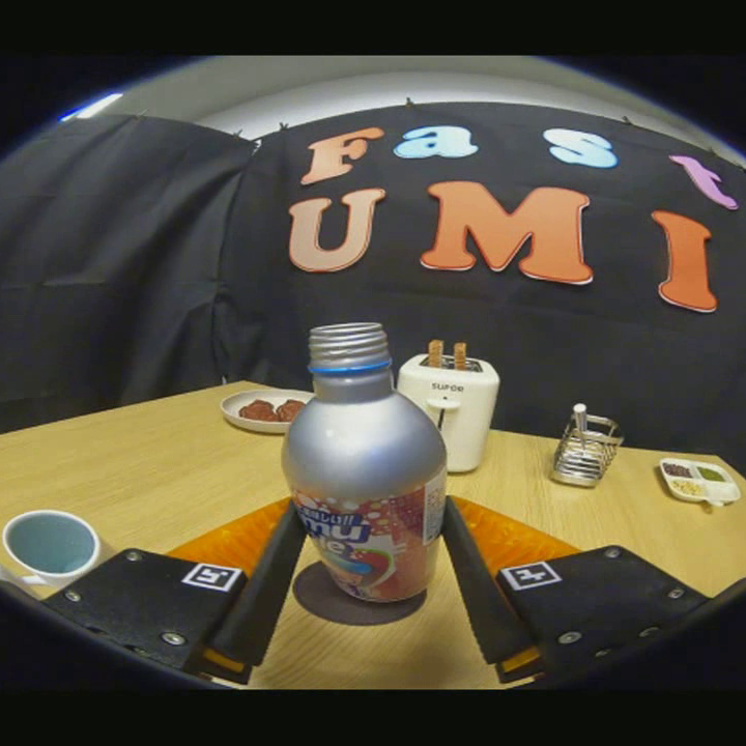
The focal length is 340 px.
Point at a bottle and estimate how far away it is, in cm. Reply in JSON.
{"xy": [365, 467], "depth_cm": 10.4}
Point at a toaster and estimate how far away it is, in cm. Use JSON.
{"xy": [458, 408], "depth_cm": 38.8}
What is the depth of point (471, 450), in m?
0.406
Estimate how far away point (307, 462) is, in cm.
10.9
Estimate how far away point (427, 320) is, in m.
0.694
